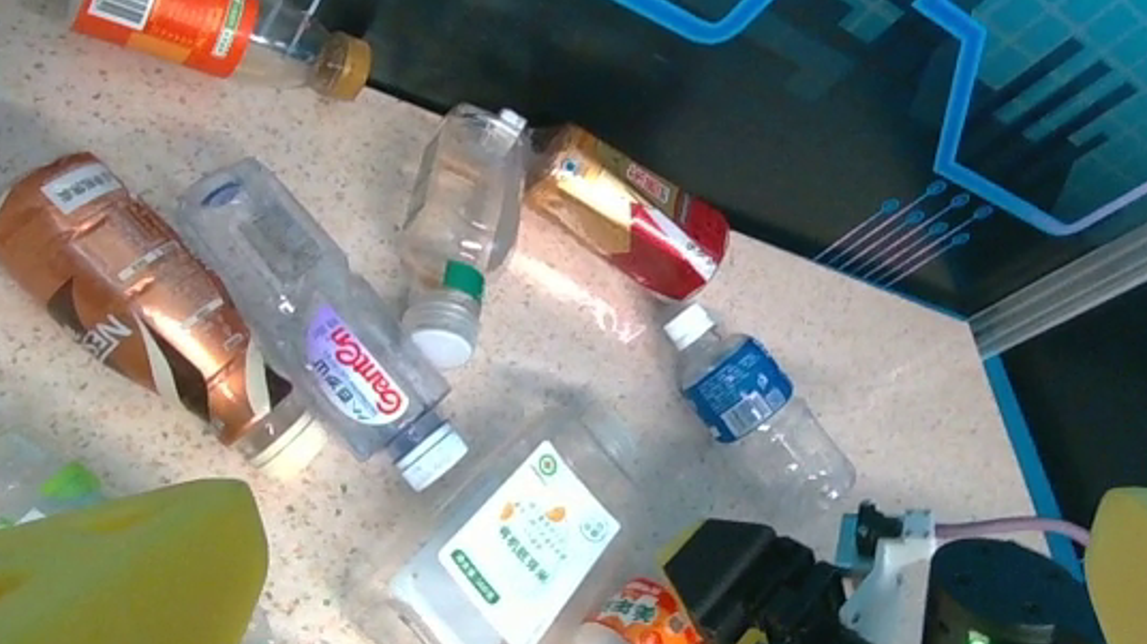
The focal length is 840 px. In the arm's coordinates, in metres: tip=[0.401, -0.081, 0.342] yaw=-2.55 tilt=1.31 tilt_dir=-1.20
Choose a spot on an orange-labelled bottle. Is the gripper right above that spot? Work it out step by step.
Orange-labelled bottle: at (200, 20)
Spot straight below the gripper: below the picture
Offset right in the picture ~ -0.102 m
Offset up in the picture ~ 0.331 m
Picture right, in the arm's axes = (cos(yaw), sin(yaw)) = (cos(-2.55), sin(-2.55)) = (-0.830, -0.558)
Picture up, in the arm's axes = (-sin(yaw), cos(yaw)) = (0.558, -0.830)
Move = offset right * picture right + offset up * picture up = -0.102 * (-0.830, -0.558) + 0.331 * (0.558, -0.830) = (0.269, -0.218) m
Goal = tip + move = (0.401, -0.081) + (0.269, -0.218) = (0.670, -0.299) m
Length of the move = sqrt(0.269**2 + (-0.218)**2) = 0.346 m
Lined up (within 0.02 m)? 0.346 >= 0.02, so no
